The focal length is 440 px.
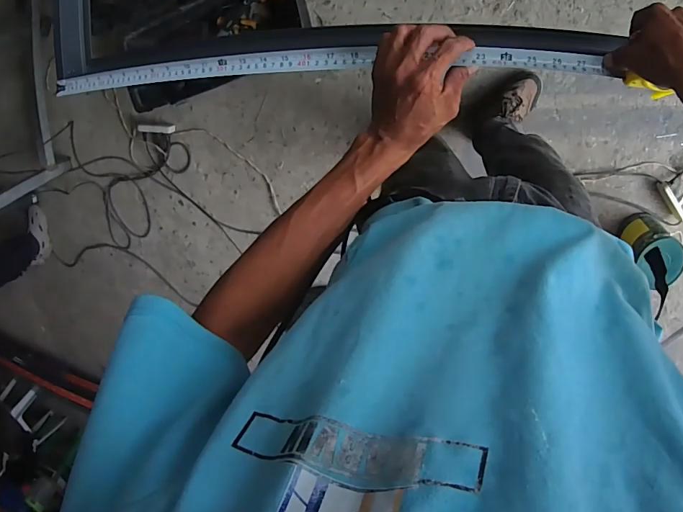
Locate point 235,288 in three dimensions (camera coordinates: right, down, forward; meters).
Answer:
(-0.086, 0.028, 0.353)

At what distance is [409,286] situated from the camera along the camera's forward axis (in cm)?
28.1

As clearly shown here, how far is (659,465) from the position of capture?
170mm

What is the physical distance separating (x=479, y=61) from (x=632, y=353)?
0.972 ft

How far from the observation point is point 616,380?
225mm

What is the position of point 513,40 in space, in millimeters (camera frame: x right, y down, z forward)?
(156, -200, 354)

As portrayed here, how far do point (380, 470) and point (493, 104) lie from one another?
106.9 cm

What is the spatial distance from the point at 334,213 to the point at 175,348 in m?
0.187

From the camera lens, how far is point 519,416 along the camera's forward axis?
193mm

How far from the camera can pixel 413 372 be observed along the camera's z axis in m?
0.228

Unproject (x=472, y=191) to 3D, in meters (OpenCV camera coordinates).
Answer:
(0.135, -0.066, 0.440)

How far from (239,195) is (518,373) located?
1.323 metres

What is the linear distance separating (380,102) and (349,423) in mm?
295

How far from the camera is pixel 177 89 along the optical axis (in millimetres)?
1196

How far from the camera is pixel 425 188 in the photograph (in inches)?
18.84

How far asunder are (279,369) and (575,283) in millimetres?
209

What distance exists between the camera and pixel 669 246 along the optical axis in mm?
949

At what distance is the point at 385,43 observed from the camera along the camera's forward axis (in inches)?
14.54
